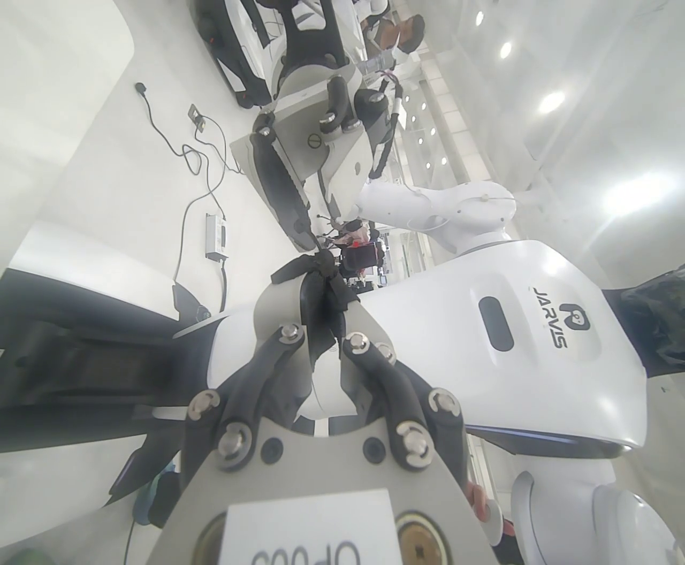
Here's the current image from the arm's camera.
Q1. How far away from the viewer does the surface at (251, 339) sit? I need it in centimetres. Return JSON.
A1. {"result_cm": 43}

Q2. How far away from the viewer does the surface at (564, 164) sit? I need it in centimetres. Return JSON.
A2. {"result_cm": 366}

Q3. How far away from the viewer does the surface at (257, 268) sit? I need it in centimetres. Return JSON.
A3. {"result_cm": 202}

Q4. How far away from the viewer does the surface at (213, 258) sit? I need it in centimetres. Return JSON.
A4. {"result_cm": 149}

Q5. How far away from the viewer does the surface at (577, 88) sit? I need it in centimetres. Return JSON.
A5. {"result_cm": 327}

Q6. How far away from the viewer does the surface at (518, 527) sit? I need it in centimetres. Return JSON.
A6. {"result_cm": 31}

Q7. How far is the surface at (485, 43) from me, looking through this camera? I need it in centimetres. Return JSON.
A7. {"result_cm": 448}

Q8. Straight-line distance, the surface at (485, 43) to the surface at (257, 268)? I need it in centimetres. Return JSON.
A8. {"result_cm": 613}

